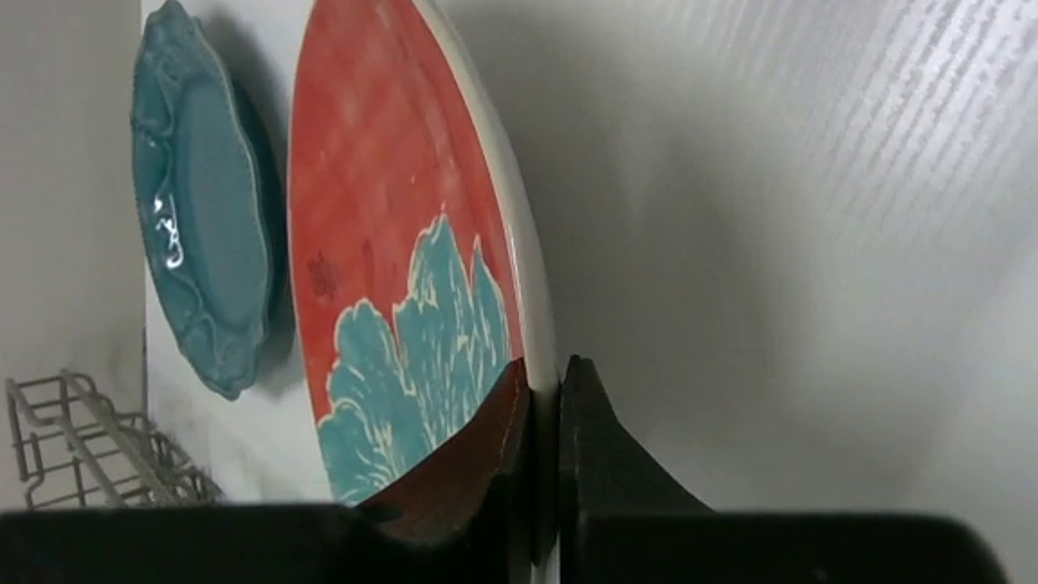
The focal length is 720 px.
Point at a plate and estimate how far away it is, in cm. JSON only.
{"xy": [209, 204], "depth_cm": 40.1}
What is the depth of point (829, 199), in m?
0.150
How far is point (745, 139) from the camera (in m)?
0.162
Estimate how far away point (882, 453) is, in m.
0.151
